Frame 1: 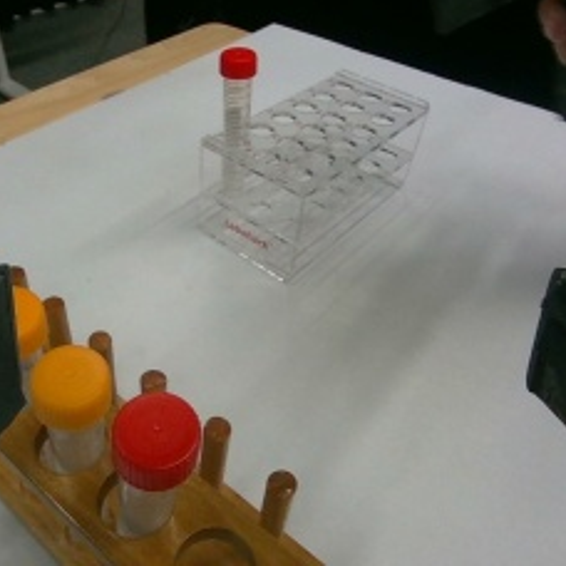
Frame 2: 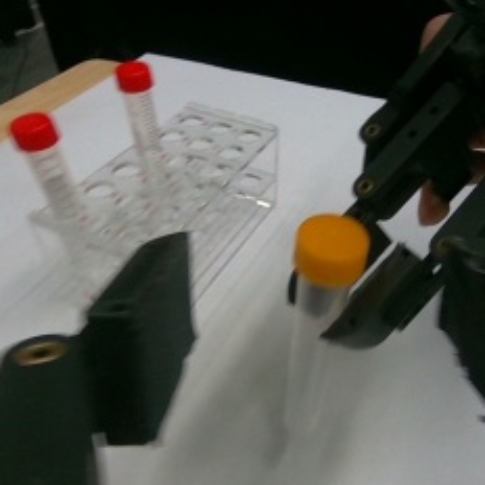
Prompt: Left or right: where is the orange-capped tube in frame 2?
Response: Right.

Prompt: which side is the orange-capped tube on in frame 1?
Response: Left.

